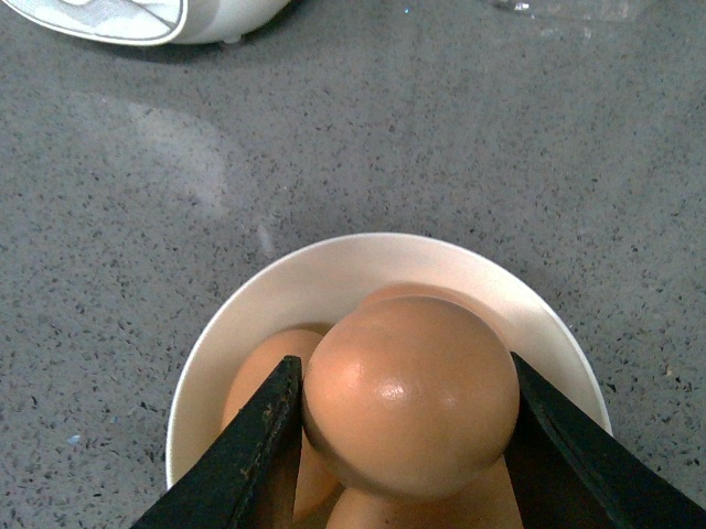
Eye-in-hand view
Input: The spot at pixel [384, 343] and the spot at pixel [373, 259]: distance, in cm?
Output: Estimated: 6.9 cm.
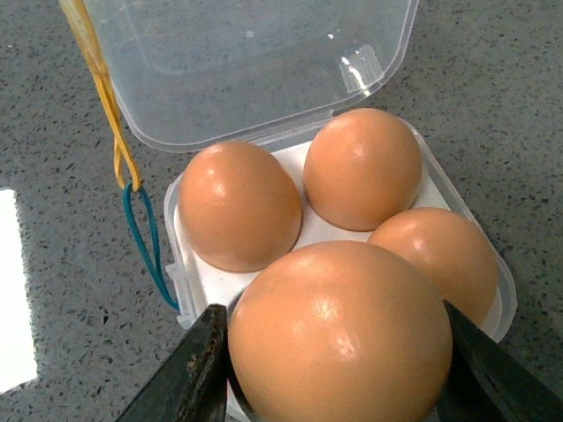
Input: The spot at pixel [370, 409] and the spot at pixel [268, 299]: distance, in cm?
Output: Estimated: 2.5 cm.
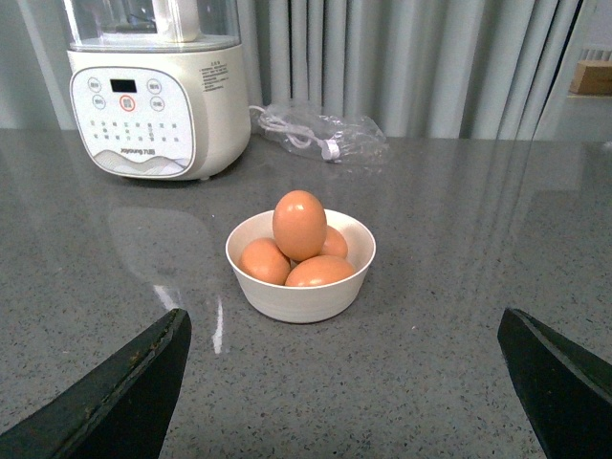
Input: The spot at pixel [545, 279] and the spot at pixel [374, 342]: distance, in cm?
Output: Estimated: 18.1 cm.
